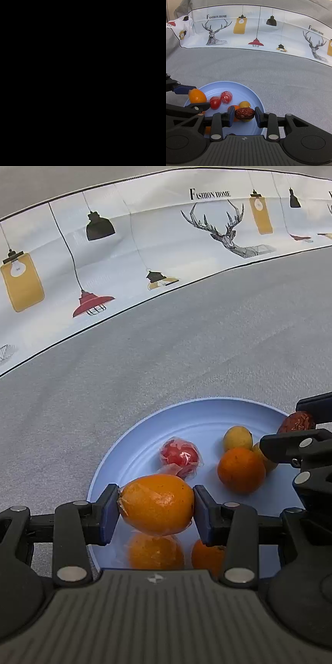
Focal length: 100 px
Let me know the depth of the orange kumquat at (197, 96). Answer in centimetres. Answer in JSON.
Answer: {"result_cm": 16.2}
Give the 3D distance separating the wrinkled red date at (244, 113) and the point at (273, 159). Answer in centimetres. Answer in JSON.
Answer: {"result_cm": 10.1}
Of the two, the light blue plate at (256, 97) and the wrinkled red date at (244, 113), which one is farther back? Answer in JSON.
Answer: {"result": "light blue plate"}
What is the depth value of the point at (205, 11) (centimetres)? Answer in JSON.
Answer: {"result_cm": 43.7}
Could you check if the point at (247, 37) is closer to the camera than 30 centimetres? Answer in JSON.
Answer: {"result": false}
From the camera, how far is the point at (237, 47) (centimetres)? Answer in JSON.
Answer: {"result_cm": 46.8}
